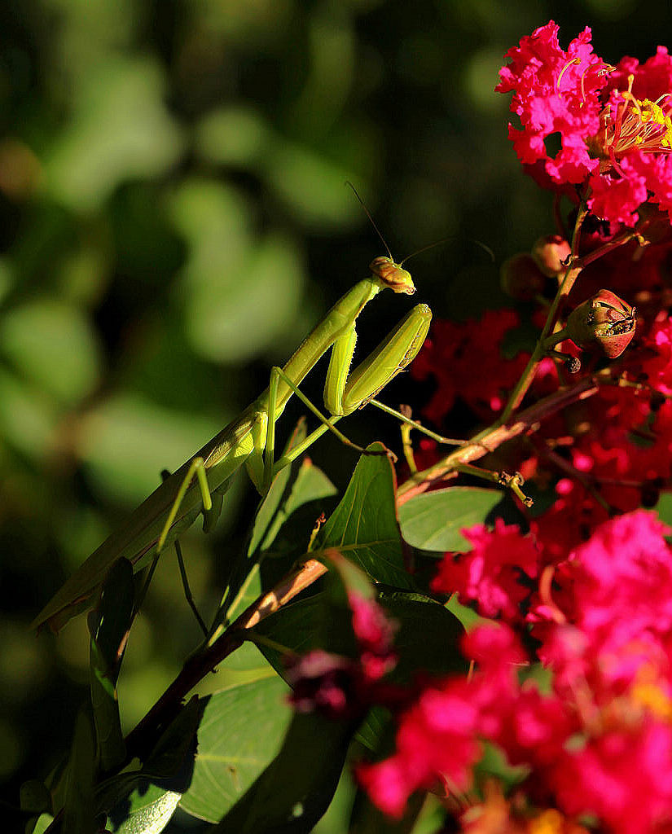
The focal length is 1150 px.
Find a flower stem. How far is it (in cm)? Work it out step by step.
Location: (551, 318)
Edge pixels: (505, 422), (587, 207)
Size in pixels = sqrt((587 - 505)**2 + (422 - 207)**2) = 230 px
Physical size ~ 3.2 cm
Distance = focal length * physical size / size in pixels = 1150 * 3.2 / 230 = 16.0 cm
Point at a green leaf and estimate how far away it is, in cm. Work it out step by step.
Location: (110, 659)
Edge pixels: (103, 769), (116, 560)
Size in pixels = sqrt((116 - 103)**2 + (769 - 560)**2) = 209 px
Physical size ~ 2.6 cm
Distance = focal length * physical size / size in pixels = 1150 * 2.6 / 209 = 14.3 cm
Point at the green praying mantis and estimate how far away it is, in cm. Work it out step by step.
Location: (258, 433)
Edge pixels: (35, 627), (412, 293)
Size in pixels = sqrt((412 - 35)**2 + (627 - 293)**2) = 504 px
Physical size ~ 8.3 cm
Distance = focal length * physical size / size in pixels = 1150 * 8.3 / 504 = 18.9 cm
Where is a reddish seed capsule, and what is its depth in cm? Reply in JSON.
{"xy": [603, 323], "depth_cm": 15.1}
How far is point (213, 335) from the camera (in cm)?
24.1
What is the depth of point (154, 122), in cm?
24.9
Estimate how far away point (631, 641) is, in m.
0.116
